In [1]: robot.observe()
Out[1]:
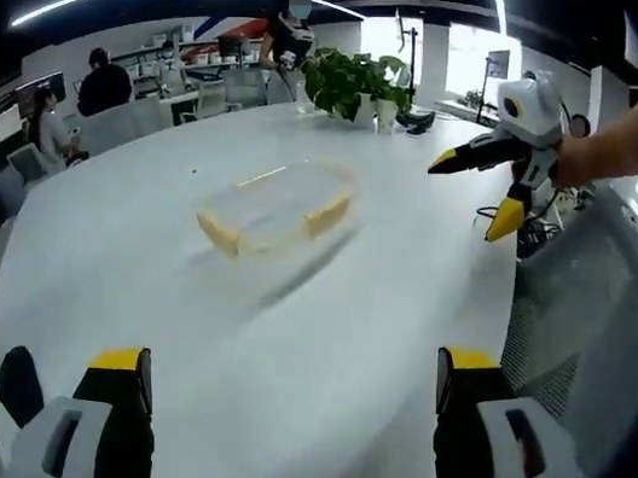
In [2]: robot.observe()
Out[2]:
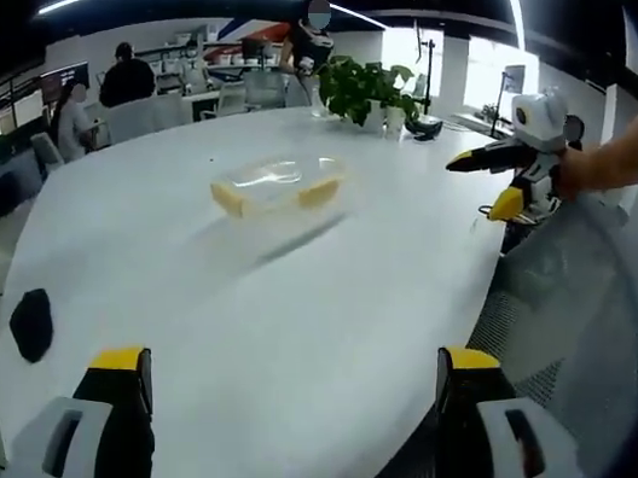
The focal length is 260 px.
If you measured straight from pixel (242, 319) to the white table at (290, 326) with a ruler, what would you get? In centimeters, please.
4.5 cm
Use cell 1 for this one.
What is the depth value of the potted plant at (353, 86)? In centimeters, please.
69.5 cm
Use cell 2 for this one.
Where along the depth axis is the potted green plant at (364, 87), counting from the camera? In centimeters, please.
74.3 cm
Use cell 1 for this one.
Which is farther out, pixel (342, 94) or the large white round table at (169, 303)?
pixel (342, 94)
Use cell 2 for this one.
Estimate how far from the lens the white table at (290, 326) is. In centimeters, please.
21.8 cm
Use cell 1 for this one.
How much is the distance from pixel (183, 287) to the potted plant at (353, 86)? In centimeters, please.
74.3 cm
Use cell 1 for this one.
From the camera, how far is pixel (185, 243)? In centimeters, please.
30.2 cm
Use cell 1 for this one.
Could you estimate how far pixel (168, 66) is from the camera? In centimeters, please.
337.3 cm
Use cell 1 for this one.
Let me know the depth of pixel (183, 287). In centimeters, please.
24.3 cm
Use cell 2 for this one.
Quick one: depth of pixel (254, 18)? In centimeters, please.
348.5 cm
